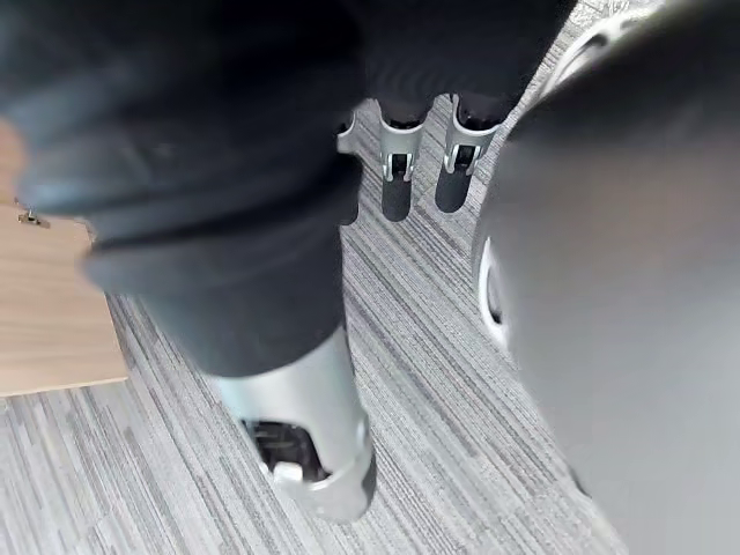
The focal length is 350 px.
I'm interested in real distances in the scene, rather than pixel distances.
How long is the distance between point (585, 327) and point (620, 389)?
0.013 metres

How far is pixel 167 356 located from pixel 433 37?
92.5 centimetres

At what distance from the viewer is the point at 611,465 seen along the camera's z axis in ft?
0.250

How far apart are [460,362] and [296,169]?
548 millimetres

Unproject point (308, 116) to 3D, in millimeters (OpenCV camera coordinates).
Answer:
(-7, -23, 47)

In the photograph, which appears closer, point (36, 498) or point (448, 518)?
point (448, 518)

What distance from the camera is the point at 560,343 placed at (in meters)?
0.084

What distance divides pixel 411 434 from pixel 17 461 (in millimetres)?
1298

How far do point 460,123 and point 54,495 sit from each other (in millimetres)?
1408

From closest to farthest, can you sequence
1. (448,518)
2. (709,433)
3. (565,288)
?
(709,433) < (565,288) < (448,518)

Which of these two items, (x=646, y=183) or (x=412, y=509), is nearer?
(x=646, y=183)

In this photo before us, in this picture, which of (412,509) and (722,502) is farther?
(412,509)

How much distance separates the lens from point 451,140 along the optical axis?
0.494 feet

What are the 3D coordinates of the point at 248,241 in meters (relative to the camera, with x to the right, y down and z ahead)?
(-0.013, -0.006, 0.042)

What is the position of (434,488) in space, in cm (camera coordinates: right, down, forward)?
(11.9, 31.4, 55.6)

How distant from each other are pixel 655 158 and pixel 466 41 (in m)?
0.049

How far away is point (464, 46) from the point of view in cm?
6.9

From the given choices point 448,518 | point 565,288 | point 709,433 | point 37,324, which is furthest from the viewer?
point 37,324

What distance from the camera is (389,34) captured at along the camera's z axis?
5.9 centimetres

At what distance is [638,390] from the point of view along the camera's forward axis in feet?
0.215

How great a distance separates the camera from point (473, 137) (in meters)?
0.141

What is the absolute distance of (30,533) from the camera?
3.403 ft

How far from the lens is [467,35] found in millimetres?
67
